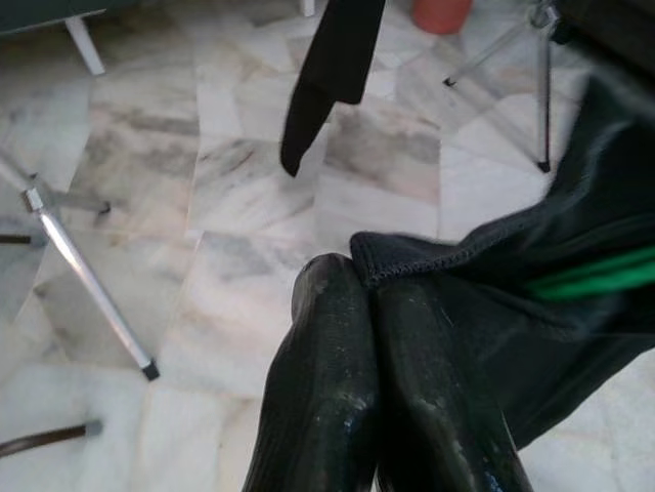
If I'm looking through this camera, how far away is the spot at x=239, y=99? It's about 1.199m away.
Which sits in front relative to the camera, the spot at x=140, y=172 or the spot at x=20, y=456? The spot at x=20, y=456 sits closer.
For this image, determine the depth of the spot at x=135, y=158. About 1.064m.
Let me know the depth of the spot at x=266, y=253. Estimated at 0.922m.
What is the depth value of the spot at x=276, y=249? The depth is 0.929m.
